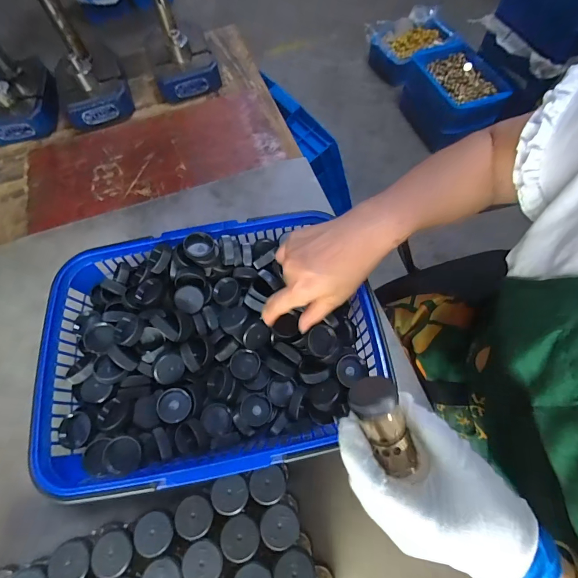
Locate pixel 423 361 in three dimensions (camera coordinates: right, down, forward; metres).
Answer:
(0.169, 0.091, 0.413)

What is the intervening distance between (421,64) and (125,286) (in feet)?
4.544

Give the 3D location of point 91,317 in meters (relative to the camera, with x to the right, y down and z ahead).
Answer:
(-0.235, 0.033, 0.391)

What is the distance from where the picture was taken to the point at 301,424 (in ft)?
1.168

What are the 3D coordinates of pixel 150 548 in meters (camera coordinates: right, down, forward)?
(-0.120, 0.225, 0.285)

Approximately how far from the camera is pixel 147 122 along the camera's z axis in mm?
610

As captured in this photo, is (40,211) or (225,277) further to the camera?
(40,211)

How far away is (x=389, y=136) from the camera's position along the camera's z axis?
4.334 feet

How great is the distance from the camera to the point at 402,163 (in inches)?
51.16

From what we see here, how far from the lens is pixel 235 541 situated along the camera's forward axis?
286 millimetres

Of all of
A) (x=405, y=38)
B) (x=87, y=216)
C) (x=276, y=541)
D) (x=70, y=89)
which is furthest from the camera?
(x=405, y=38)

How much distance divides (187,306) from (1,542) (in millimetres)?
316

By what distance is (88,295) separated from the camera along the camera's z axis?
1.344ft

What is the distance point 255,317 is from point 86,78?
0.583 meters

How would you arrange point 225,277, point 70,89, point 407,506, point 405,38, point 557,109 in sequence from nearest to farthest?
point 407,506, point 557,109, point 225,277, point 70,89, point 405,38

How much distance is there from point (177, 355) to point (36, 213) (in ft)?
1.271

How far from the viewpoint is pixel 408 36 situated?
1.359 m

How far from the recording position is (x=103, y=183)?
0.553 meters

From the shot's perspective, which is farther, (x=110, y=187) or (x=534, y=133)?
(x=110, y=187)

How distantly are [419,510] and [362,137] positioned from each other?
1.380 meters

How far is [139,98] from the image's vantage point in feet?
2.236

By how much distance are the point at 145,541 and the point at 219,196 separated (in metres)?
0.442

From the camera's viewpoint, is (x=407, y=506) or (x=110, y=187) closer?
(x=407, y=506)
